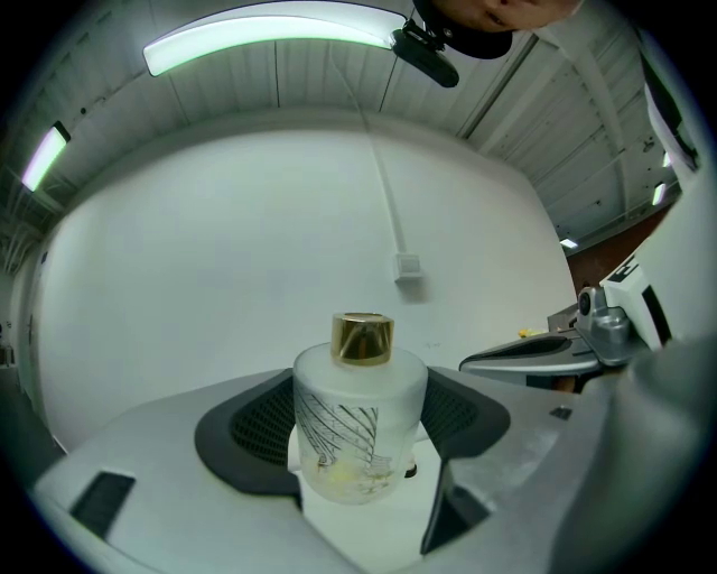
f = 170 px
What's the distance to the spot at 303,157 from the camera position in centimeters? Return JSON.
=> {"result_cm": 64.9}
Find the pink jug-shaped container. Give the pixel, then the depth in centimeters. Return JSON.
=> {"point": null, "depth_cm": null}
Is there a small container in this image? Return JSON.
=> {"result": true}
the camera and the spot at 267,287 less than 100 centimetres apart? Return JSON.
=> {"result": true}
